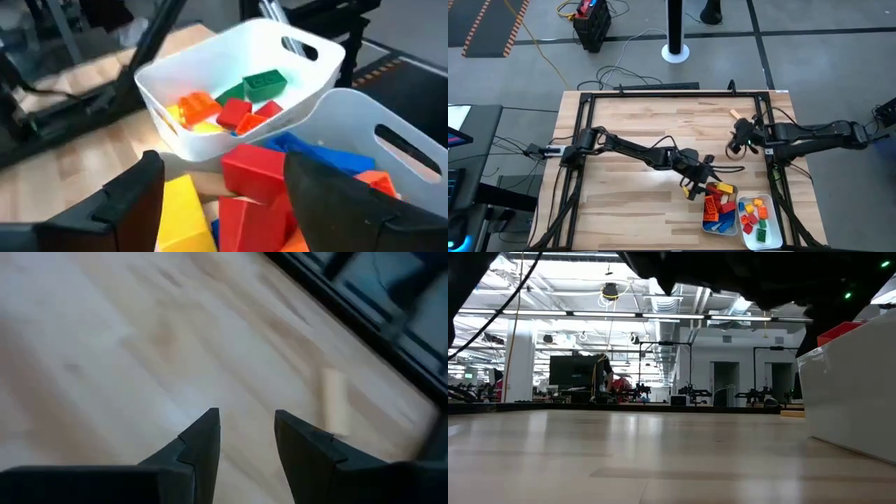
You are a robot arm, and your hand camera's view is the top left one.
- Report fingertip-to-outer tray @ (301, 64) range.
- 10.0 in
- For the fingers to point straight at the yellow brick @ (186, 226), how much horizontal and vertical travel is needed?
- 0.7 in left, 2.7 in down
